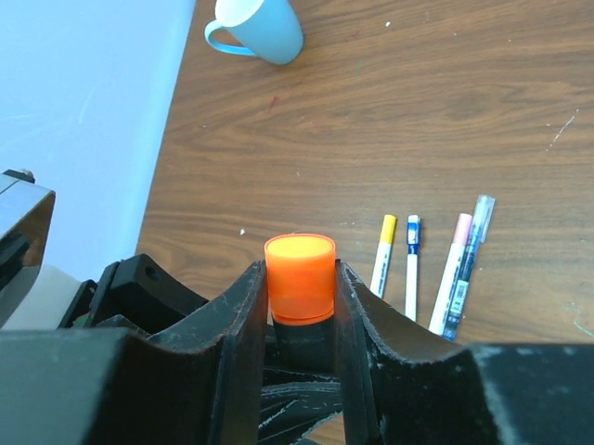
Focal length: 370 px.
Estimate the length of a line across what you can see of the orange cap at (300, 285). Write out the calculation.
True size ≈ 3.5 cm
Edge pixels: (300, 234), (300, 324)
Size in the image = 324 - 234 = 90 px
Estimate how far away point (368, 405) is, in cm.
6.8
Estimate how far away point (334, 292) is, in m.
0.135
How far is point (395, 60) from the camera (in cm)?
43.2
